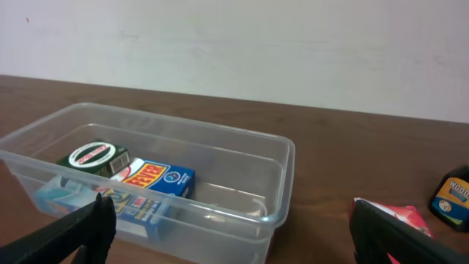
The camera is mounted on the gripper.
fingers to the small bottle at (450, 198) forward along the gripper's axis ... 162 mm
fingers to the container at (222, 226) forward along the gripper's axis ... 75 mm
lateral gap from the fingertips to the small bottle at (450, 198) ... right by 269 mm
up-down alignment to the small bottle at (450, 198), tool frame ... down by 126 mm
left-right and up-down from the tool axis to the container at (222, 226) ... left by 9 mm and down by 83 mm
